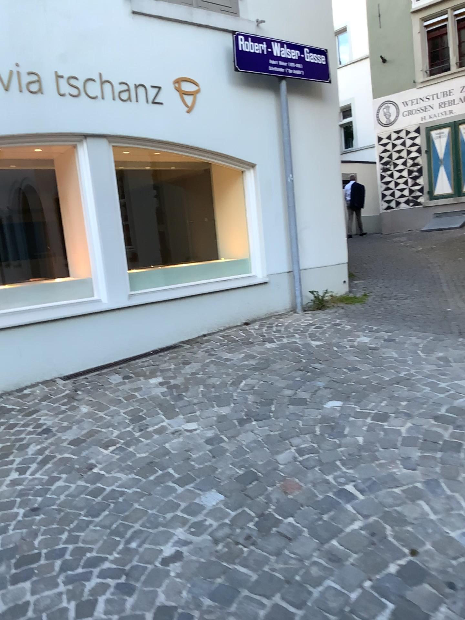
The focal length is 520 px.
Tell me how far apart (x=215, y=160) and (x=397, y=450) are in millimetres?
3336

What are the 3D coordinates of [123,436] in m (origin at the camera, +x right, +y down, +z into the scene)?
(-0.61, 0.75, 2.93)

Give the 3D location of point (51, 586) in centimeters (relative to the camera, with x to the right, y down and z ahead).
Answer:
(-64, 100, 182)

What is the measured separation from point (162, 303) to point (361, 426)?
2.36 meters

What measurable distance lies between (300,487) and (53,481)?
1.21 metres

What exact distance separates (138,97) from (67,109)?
641 millimetres

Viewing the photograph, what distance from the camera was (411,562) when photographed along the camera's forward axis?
69.7 inches

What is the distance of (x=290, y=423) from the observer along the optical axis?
9.33ft

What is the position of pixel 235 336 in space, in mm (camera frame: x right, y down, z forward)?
(32, 303, 4676)

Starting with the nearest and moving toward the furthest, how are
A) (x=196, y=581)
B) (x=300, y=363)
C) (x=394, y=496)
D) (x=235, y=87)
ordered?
1. (x=196, y=581)
2. (x=394, y=496)
3. (x=300, y=363)
4. (x=235, y=87)

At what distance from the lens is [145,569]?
187 cm

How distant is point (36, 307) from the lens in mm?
4035

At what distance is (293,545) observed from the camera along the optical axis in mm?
1912

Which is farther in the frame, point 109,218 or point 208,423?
point 109,218

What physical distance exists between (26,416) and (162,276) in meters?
1.90

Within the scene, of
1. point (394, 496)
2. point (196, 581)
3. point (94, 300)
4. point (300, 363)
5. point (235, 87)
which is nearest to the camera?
point (196, 581)

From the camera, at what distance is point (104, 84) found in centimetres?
413

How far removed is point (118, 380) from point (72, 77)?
2.35m

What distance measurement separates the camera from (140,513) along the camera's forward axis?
2207 mm

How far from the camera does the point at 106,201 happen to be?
13.9ft

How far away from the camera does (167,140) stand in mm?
4496

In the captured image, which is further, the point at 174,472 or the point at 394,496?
the point at 174,472
